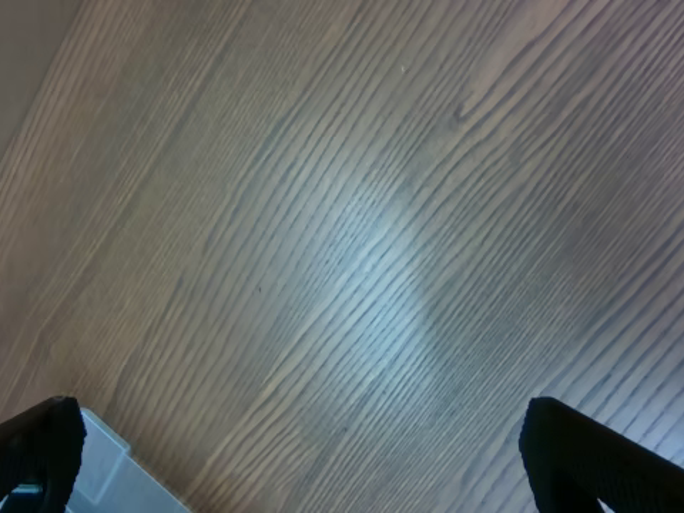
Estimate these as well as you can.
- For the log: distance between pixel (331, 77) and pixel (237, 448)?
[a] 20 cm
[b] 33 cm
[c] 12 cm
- [b] 33 cm
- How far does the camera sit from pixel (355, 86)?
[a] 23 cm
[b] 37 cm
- [b] 37 cm
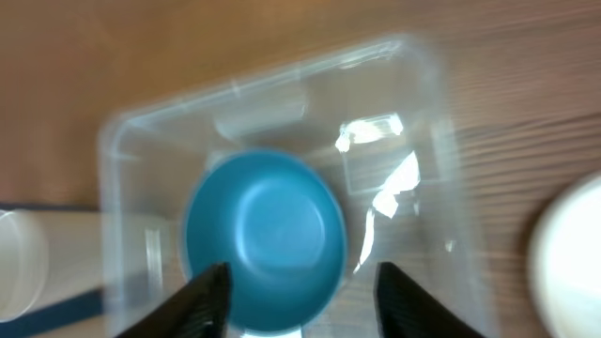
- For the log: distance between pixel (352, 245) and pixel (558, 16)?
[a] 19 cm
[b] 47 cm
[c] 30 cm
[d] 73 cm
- [c] 30 cm
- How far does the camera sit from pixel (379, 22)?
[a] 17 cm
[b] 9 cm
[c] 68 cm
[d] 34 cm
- [d] 34 cm
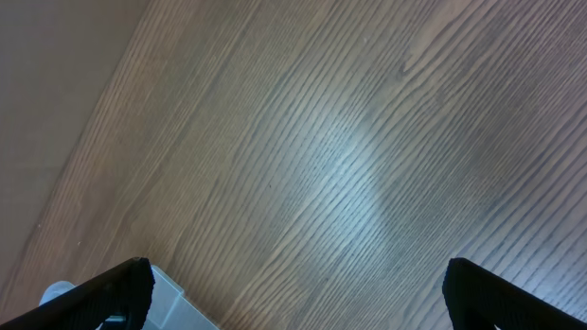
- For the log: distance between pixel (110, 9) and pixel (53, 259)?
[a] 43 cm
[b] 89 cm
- [a] 43 cm
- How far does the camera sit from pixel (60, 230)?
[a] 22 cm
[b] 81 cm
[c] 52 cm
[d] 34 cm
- [c] 52 cm
